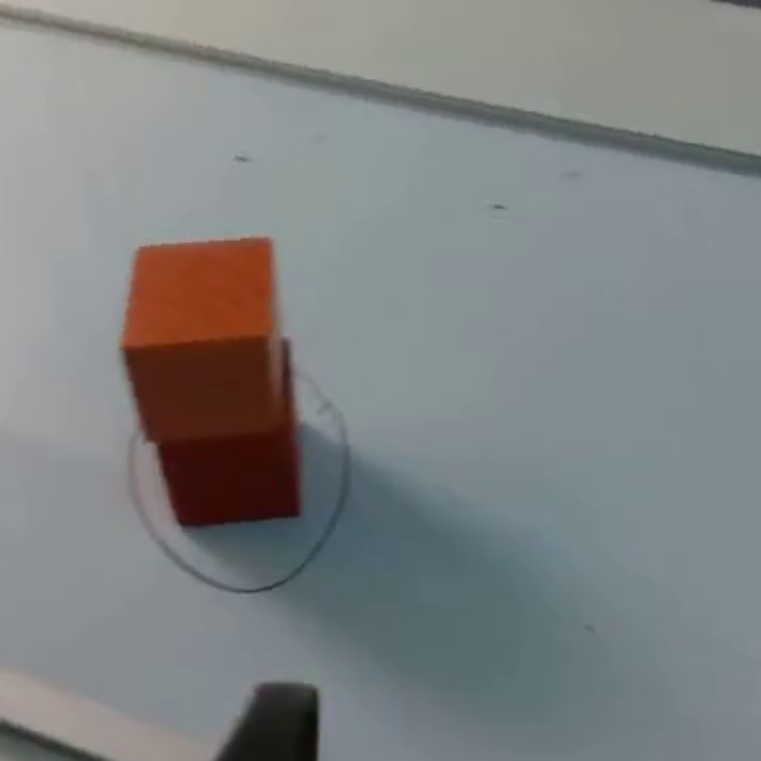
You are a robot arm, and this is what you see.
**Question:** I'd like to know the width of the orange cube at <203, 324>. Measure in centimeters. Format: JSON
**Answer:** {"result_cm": 5.0}

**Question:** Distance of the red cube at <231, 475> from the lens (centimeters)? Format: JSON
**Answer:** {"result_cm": 44.7}

